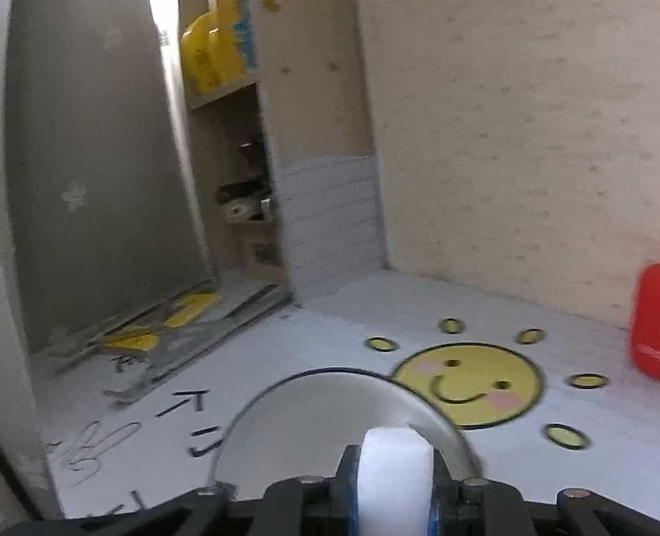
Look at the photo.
Prompt: Could you figure out which of the spot at 526,524 and the spot at 141,228 is farther away?
Response: The spot at 141,228

Prompt: Say which is more distant from the camera: the spot at 385,94 or the spot at 509,21.
Response: The spot at 385,94

Prompt: At what distance from the camera does the spot at 642,335 appear?
Response: 0.333 m

